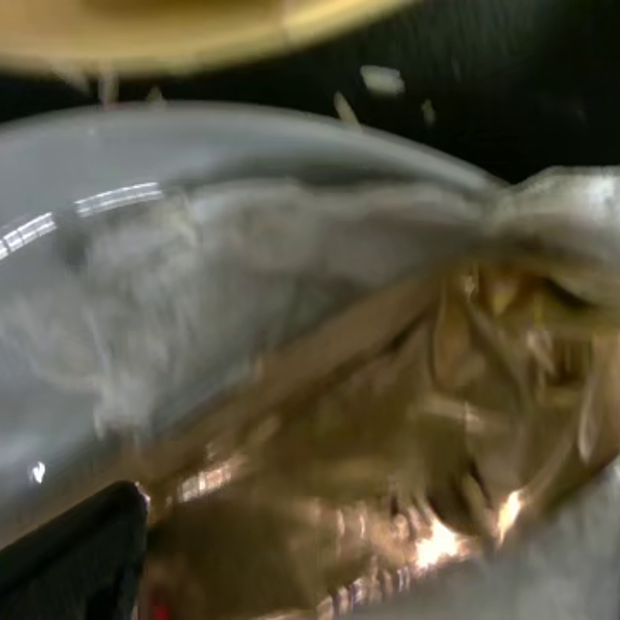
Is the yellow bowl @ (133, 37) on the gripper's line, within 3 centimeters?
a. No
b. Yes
a
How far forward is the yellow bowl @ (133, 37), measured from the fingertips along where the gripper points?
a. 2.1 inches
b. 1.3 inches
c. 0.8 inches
c
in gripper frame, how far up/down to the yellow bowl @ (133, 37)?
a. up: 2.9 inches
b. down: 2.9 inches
a
